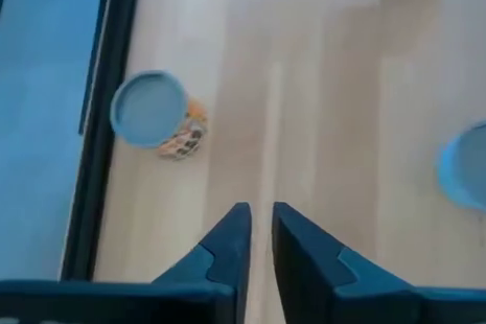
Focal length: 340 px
The span of the labelled can at <157, 114> from edge to edge is 84 millimetres.
Relative to the camera, the labelled can at <157, 114> sits at a depth of 271 millimetres.
